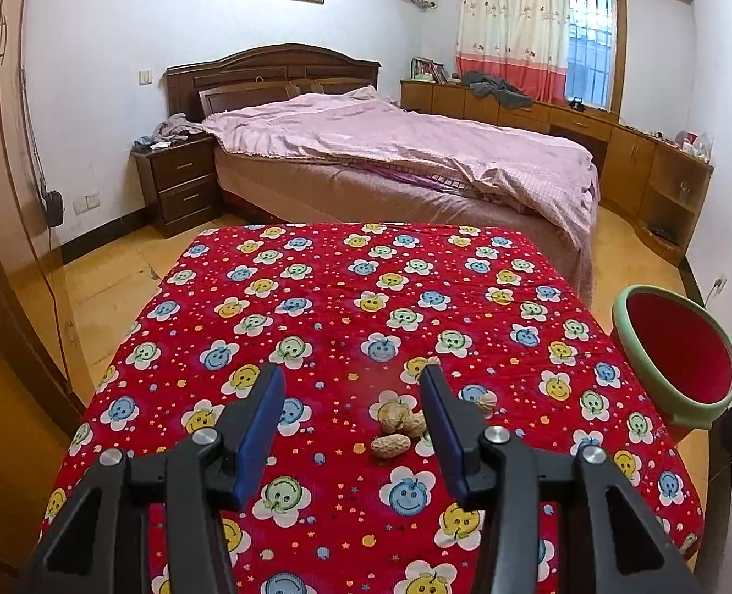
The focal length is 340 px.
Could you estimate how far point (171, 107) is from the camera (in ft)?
5.290

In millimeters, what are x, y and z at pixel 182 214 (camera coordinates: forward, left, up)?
(1701, 1053, 468)

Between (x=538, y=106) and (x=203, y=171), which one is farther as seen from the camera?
(x=538, y=106)

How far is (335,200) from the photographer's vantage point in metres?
1.280

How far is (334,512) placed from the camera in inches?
7.62

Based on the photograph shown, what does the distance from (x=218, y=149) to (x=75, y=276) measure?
1111 millimetres

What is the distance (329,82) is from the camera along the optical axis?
240.8 centimetres

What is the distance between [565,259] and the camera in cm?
84.2

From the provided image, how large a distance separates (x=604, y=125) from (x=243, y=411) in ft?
11.130

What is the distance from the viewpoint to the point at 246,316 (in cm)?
35.2

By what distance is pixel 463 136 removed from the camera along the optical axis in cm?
161.7

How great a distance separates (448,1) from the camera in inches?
104.92

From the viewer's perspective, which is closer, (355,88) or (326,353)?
(326,353)

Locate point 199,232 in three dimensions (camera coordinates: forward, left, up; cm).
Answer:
(174.3, 95.3, 36.6)

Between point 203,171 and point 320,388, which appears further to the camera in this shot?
point 203,171

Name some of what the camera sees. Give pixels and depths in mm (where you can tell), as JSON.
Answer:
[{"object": "walnut-like shell", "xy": [487, 402], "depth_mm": 261}, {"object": "pink quilt", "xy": [405, 152], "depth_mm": 1166}, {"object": "bin", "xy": [677, 355]}, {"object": "red flowered tablecloth", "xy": [339, 306], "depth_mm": 375}, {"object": "nightstand", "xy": [176, 190], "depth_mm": 1614}]

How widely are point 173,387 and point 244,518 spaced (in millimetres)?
146

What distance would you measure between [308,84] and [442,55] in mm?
1934
